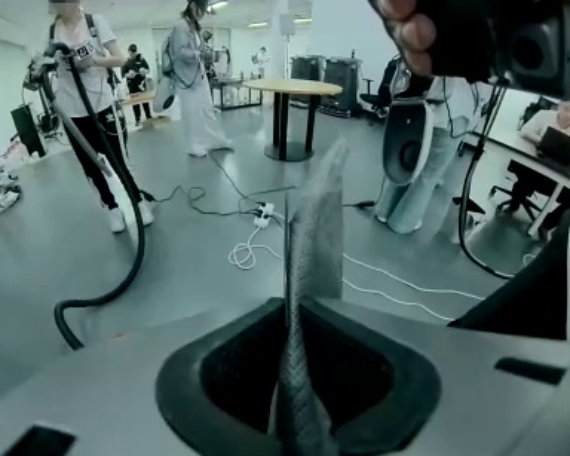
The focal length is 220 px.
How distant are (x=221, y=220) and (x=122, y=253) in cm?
66.8

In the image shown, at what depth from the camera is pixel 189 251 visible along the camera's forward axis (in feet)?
4.200

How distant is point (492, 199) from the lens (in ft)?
5.955

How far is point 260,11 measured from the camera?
143.37 inches

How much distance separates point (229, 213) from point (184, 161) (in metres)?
1.076

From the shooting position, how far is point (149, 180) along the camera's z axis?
1869 millimetres

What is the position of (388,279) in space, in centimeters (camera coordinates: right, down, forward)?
(55.7, 29.5, 116.3)

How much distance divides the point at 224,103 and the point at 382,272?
168.08 inches

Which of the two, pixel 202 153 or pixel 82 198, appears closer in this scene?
pixel 82 198

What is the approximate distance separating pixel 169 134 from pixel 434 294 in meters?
3.447

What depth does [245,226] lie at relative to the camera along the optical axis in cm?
146.3

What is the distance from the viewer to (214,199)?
1.677m

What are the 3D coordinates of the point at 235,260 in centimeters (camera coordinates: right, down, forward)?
(-27.7, 18.6, 125.1)

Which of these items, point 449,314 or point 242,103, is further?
point 242,103

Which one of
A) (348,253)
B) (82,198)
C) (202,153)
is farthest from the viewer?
(202,153)

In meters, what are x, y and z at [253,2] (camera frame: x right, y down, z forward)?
(-0.752, -4.921, 3.433)

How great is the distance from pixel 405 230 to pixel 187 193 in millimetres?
1671

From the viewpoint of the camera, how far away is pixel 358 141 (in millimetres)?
2766

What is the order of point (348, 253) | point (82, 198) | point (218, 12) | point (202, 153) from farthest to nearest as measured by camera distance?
point (218, 12) → point (202, 153) → point (82, 198) → point (348, 253)

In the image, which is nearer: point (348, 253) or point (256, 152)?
point (348, 253)

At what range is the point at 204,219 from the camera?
1.507 meters

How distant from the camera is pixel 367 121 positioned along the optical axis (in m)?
3.643

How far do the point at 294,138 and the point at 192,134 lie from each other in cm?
126.5
